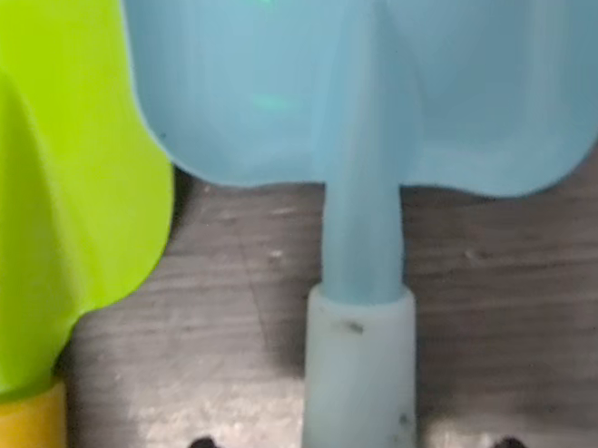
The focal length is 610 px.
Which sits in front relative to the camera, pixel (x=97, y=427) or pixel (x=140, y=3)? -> pixel (x=140, y=3)
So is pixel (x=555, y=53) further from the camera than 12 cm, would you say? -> no
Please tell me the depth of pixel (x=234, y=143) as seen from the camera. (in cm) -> 10.3 cm
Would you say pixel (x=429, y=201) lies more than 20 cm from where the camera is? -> no
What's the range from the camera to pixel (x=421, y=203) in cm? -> 10.1 cm
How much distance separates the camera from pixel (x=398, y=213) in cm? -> 9.4 cm
